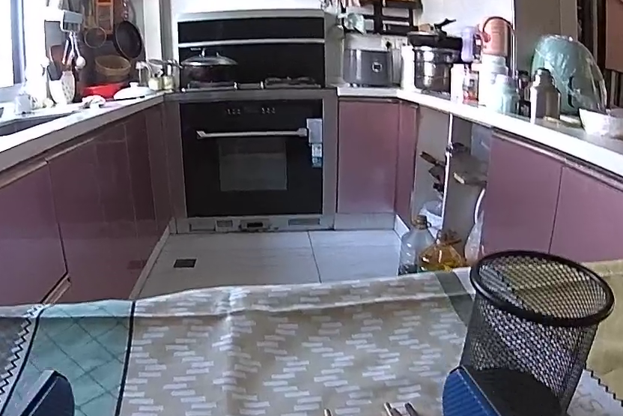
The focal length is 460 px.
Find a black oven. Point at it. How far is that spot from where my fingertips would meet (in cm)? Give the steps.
Where the fingertips would meet: pixel (256, 361), depth ≈ 13.1 cm
Black oven: pixel (252, 156), depth ≈ 240.8 cm
Forward = object depth − fingertip depth = 240.8 − 13.1 = 227.7 cm
Right of the fingertips ≈ -2.6 cm
Down from the fingertips ≈ -48.2 cm
Distance = √(forward² + right² + down²) = √(227.7² + (-2.6)² + (-48.2)²) = 232.8 cm
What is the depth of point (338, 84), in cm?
252.3
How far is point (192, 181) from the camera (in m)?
2.456
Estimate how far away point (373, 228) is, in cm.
255.1
